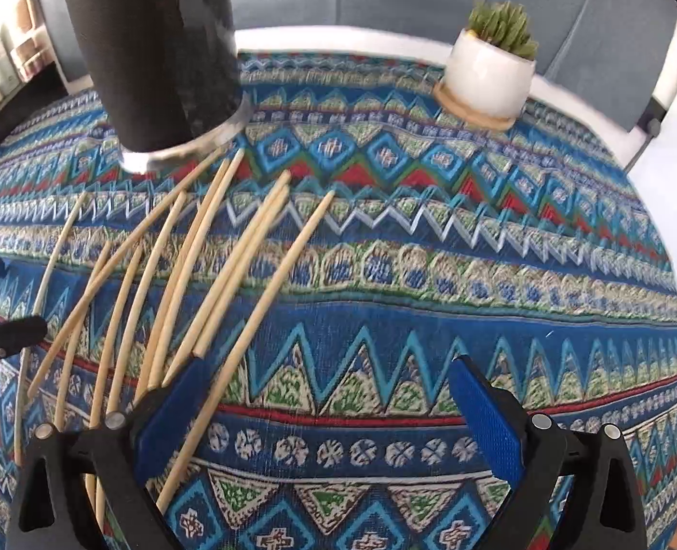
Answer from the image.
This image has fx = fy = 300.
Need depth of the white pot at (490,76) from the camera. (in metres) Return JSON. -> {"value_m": 0.174}
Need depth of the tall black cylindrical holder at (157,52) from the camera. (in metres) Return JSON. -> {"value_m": 0.104}
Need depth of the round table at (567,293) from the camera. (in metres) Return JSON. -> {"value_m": 0.141}
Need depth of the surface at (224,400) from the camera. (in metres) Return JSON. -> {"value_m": 0.106}
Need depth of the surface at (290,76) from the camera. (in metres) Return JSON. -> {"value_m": 0.232}
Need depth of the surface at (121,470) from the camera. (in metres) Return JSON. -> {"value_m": 0.042}
